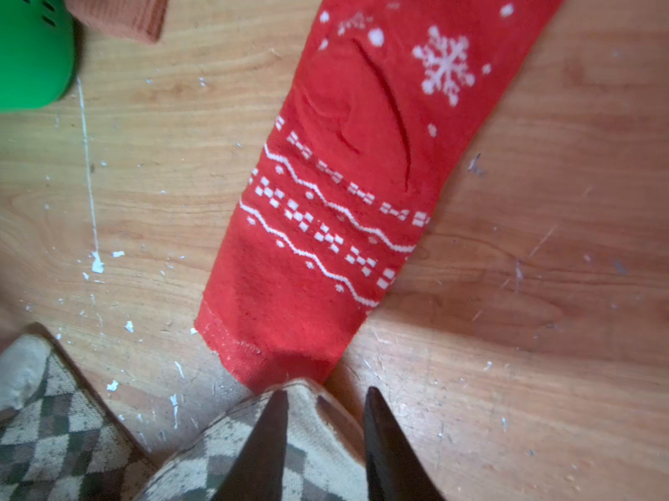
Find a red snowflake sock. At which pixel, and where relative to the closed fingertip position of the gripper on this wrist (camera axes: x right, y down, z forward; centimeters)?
[337, 217], offset (0.3, -6.2, 2.6)

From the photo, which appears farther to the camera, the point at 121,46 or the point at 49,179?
the point at 49,179

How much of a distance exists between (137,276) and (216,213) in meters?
0.072

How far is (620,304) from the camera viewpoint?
0.342ft

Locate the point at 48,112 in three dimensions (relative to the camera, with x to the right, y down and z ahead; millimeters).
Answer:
(-197, -88, 185)

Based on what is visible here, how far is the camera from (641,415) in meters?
0.105

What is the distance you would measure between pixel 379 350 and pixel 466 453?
0.053 m

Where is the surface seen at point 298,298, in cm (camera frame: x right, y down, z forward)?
(-1.7, 2.1, 13.1)

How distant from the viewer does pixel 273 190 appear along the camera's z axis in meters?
0.128

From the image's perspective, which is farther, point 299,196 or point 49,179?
point 49,179

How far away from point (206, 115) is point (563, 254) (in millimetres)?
174

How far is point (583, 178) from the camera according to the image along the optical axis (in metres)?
0.104

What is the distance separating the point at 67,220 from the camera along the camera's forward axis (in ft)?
0.619

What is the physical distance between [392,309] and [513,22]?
0.365 ft

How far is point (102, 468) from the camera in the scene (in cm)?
17.6

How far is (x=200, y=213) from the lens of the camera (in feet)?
0.508

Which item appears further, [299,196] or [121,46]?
[121,46]

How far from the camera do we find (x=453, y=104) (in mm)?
107
